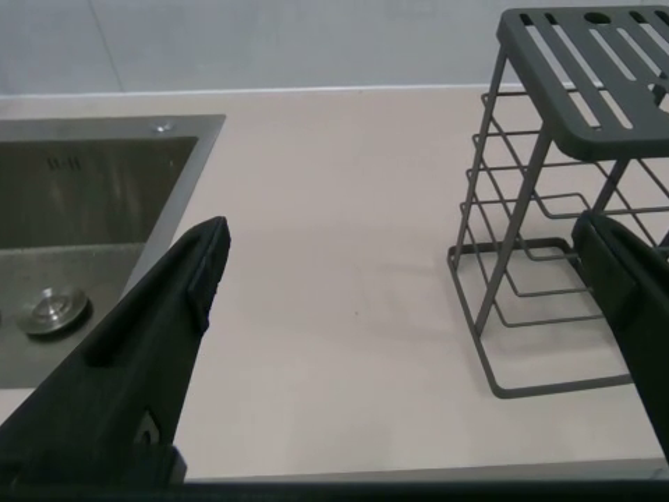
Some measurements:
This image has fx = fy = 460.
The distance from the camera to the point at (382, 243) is 40.3 cm.
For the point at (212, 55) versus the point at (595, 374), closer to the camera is the point at (595, 374).
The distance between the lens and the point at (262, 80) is 65.2 cm.
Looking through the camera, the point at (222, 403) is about 31.0 cm away.
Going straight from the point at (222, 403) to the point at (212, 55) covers 49.9 cm.
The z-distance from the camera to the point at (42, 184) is 60.7 cm.
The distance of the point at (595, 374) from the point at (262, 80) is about 55.8 cm.
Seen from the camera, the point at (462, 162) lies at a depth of 48.6 cm.
